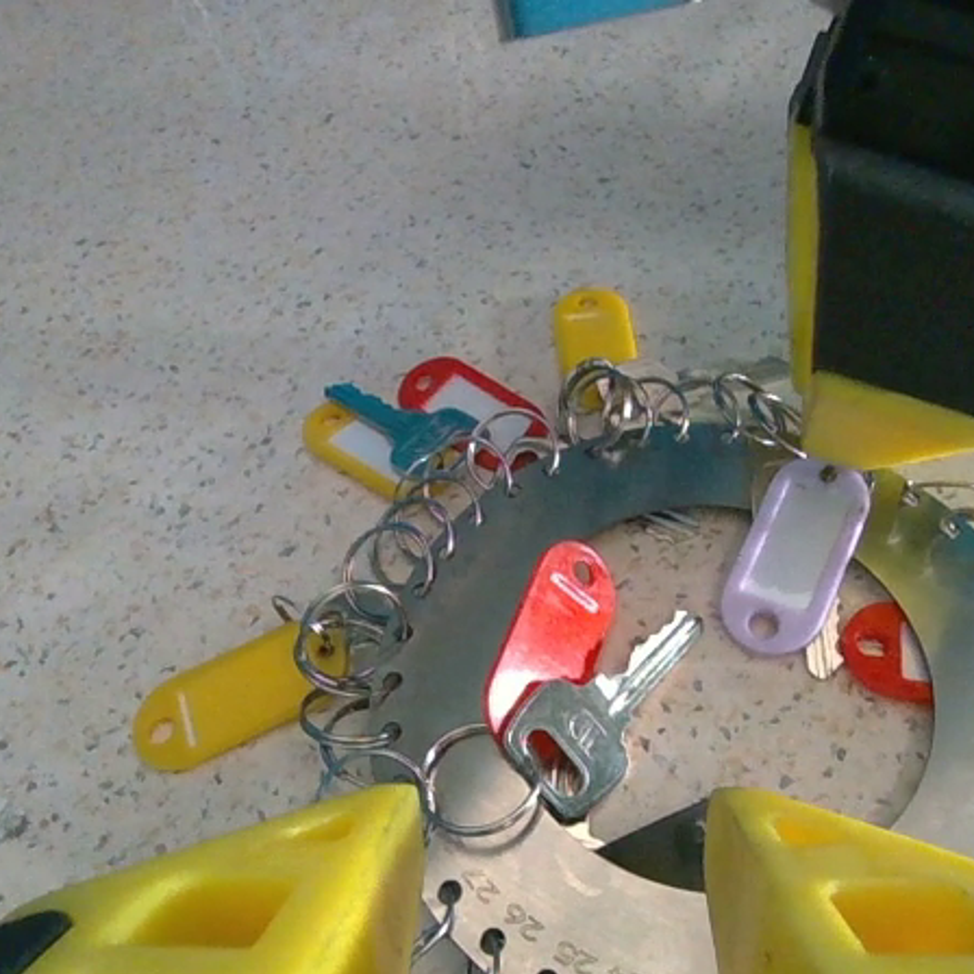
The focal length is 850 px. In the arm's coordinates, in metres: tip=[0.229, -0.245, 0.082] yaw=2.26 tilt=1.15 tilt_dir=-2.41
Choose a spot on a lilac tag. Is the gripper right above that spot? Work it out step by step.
Lilac tag: at (807, 520)
Where the gripper would land: (599, 961)
Offset right in the image ≈ 0.049 m
Offset up in the image ≈ 0.088 m
Image right, in the arm's axes = (cos(yaw), sin(yaw)) = (cos(2.26), sin(2.26)) = (-0.636, 0.772)
Image up, in the arm's axes = (-sin(yaw), cos(yaw)) = (-0.772, -0.636)
Move = offset right * image right + offset up * image up = 0.049 * (-0.636, 0.772) + 0.088 * (-0.772, -0.636) = (-0.099, -0.018) m
New position = tip + move = (0.229, -0.245) + (-0.099, -0.018) = (0.130, -0.263) m
Distance to move = sqrt((-0.099)^2 + (-0.018)^2) = 0.101 m
Lined up (within 0.02 m)? 0.101 >= 0.02, so no
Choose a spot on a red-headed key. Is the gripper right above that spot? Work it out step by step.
Red-headed key: at (562, 620)
Where the gripper would land: (599, 961)
Offset right in the image ≈ -0.006 m
Offset up in the image ≈ 0.065 m
Image right, in the arm's axes = (cos(yaw), sin(yaw)) = (cos(2.26), sin(2.26)) = (-0.636, 0.772)
Image up, in the arm's axes = (-sin(yaw), cos(yaw)) = (-0.772, -0.636)
Move = offset right * image right + offset up * image up = -0.006 * (-0.636, 0.772) + 0.065 * (-0.772, -0.636) = (-0.046, -0.046) m
New position = tip + move = (0.229, -0.245) + (-0.046, -0.046) = (0.183, -0.291) m
Distance to move = sqrt((-0.046)^2 + (-0.046)^2) = 0.065 m
Lined up (within 0.02 m)? 0.065 >= 0.02, so no
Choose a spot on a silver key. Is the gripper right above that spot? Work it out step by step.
Silver key: at (581, 718)
Where the gripper would land: (599, 961)
Offset right in the image ≈ -0.002 m
Offset up in the image ≈ 0.043 m
Image right, in the arm's axes = (cos(yaw), sin(yaw)) = (cos(2.26), sin(2.26)) = (-0.636, 0.772)
Image up, in the arm's axes = (-sin(yaw), cos(yaw)) = (-0.772, -0.636)
Move = offset right * image right + offset up * image up = -0.002 * (-0.636, 0.772) + 0.043 * (-0.772, -0.636) = (-0.032, -0.029) m
New position = tip + move = (0.229, -0.245) + (-0.032, -0.029) = (0.197, -0.274) m
Distance to move = sqrt((-0.032)^2 + (-0.029)^2) = 0.043 m
Lined up (within 0.02 m)? 0.043 >= 0.02, so no
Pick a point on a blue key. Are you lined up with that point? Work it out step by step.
Blue key: at (416, 433)
Where the gripper would land: (599, 961)
Offset right in the image ≈ -0.046 m
Offset up in the image ≈ 0.127 m
Image right, in the arm's axes = (cos(yaw), sin(yaw)) = (cos(2.26), sin(2.26)) = (-0.636, 0.772)
Image up, in the arm's axes = (-sin(yaw), cos(yaw)) = (-0.772, -0.636)
Move = offset right * image right + offset up * image up = -0.046 * (-0.636, 0.772) + 0.127 * (-0.772, -0.636) = (-0.069, -0.116) m
New position = tip + move = (0.229, -0.245) + (-0.069, -0.116) = (0.160, -0.361) m
Distance to move = sqrt((-0.069)^2 + (-0.116)^2) = 0.135 m
Lined up (within 0.02 m)? 0.135 >= 0.02, so no
